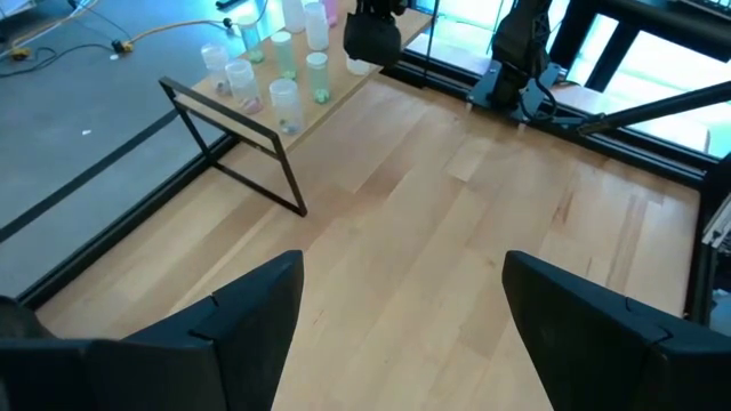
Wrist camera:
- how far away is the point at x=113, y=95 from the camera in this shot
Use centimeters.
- About 214.4 cm from the camera.
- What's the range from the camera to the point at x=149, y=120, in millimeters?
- Depth: 2016 mm.
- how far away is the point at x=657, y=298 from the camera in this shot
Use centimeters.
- The camera is 49.1 cm from the point at x=657, y=298.
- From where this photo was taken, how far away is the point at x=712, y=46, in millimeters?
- About 869 mm from the camera.
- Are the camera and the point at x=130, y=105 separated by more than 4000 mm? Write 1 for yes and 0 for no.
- 0
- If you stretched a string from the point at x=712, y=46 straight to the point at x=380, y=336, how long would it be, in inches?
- approx 41.3 in
